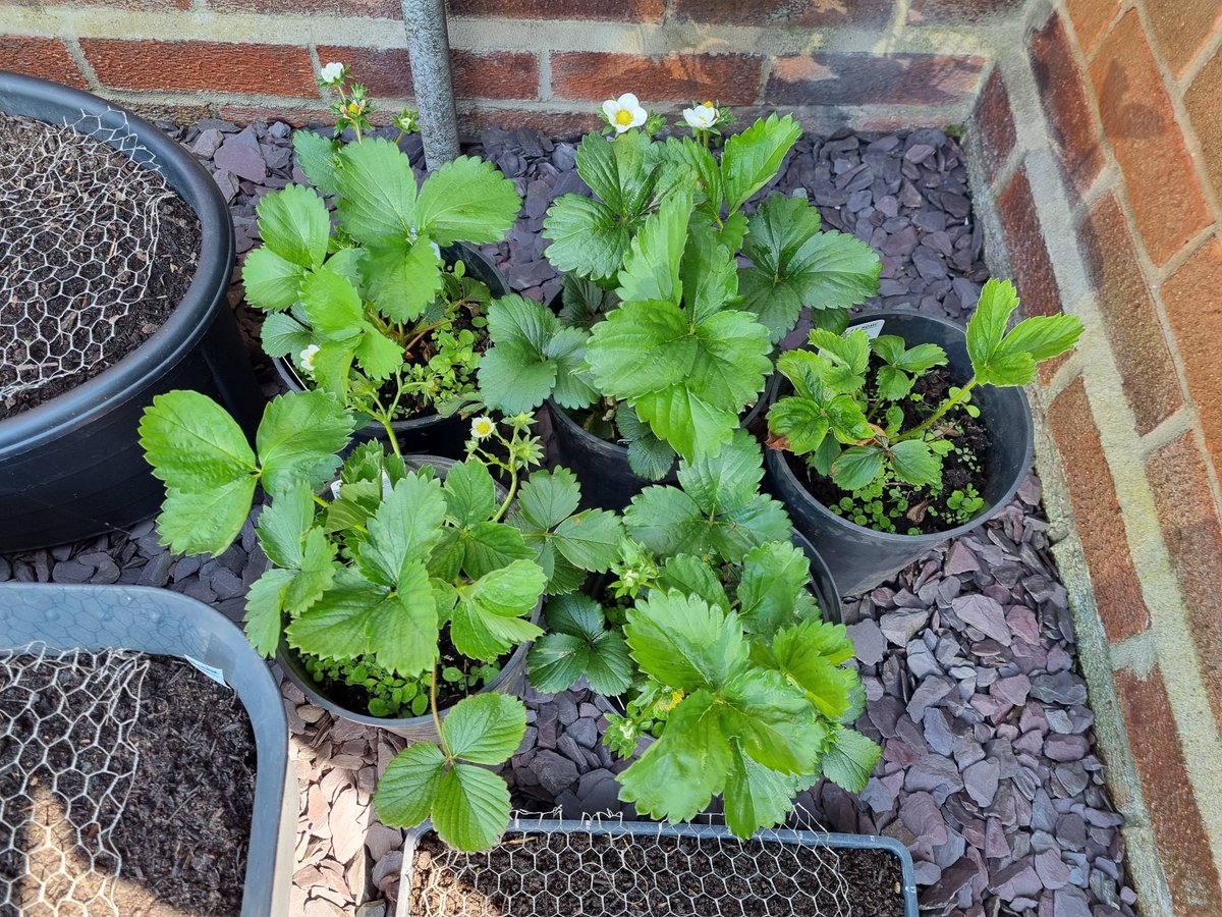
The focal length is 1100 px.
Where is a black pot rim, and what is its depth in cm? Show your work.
Pixel: (896, 537)
Edges: (766, 448), (1031, 459)
Span in the image = √((1031 − 766)² + (459 − 448)²) = 265 px
Physical span ≈ 22.6 cm
Depth = focal length × physical span ÷ span in the image = 1100 × 22.6 ÷ 265 = 93.8 cm
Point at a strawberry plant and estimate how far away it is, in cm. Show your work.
Pixel: (386, 571)
Edges: (173, 391), (521, 710)
Span in the image = √((521 − 173)² + (710 − 391)²) = 472 px
Physical span ≈ 32.4 cm
Depth = focal length × physical span ÷ span in the image = 1100 × 32.4 ÷ 472 = 75.5 cm
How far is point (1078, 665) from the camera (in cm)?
107.3
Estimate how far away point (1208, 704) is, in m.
0.918
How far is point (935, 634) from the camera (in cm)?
108.2
